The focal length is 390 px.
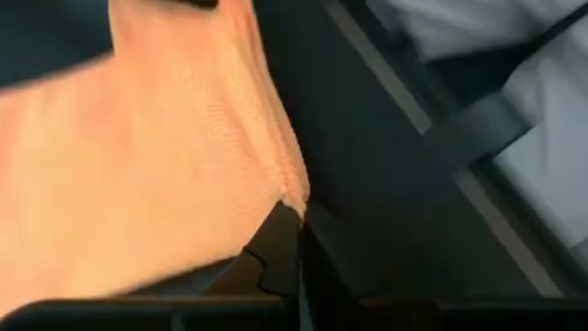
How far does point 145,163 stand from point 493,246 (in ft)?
0.607

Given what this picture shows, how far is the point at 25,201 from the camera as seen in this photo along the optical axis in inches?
8.57

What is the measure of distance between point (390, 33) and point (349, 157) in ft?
0.255

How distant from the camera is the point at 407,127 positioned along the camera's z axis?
208 mm

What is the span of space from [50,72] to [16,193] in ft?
0.285

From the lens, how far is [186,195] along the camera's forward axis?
20.5cm

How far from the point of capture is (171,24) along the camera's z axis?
0.685 feet

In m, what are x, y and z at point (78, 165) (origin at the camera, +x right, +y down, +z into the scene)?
(-0.129, 0.000, 0.219)

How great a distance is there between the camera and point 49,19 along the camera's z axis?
0.857 ft

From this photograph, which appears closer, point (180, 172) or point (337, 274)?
point (337, 274)

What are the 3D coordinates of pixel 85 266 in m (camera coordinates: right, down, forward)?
(-0.116, 0.056, 0.205)

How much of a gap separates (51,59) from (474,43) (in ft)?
0.892

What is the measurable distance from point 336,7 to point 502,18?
92mm

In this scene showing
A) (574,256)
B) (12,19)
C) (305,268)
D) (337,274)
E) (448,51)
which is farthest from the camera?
(12,19)

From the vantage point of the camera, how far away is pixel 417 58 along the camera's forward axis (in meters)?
0.219

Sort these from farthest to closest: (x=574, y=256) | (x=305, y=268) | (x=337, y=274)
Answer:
(x=574, y=256)
(x=305, y=268)
(x=337, y=274)

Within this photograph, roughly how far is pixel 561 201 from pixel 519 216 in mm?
22

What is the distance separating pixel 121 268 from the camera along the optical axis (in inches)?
7.92

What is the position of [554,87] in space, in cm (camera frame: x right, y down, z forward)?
(13.6, -4.1, 21.0)

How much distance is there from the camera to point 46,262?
0.682 feet

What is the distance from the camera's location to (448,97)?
8.29 inches

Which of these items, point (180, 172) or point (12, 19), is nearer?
point (180, 172)

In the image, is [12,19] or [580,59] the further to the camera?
[12,19]
